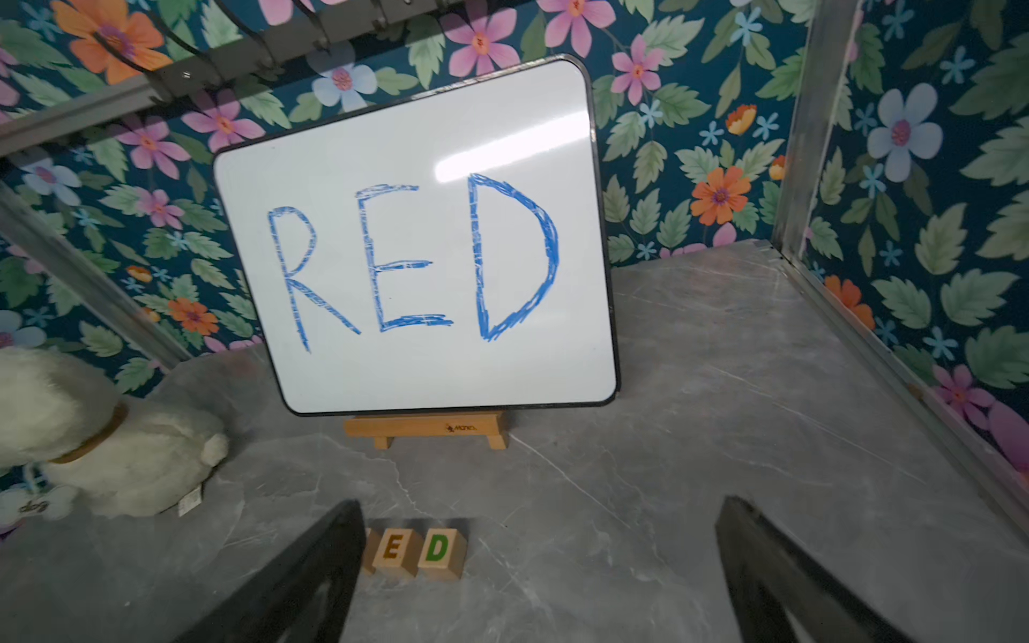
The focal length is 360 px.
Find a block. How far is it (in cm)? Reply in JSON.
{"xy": [441, 561], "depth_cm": 31.4}
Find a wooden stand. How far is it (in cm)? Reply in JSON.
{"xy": [383, 427], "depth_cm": 40.7}
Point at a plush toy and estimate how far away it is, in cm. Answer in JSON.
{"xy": [130, 449], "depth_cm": 41.4}
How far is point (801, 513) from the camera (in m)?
0.30
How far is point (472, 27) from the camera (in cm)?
41.9
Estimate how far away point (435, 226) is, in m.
0.34
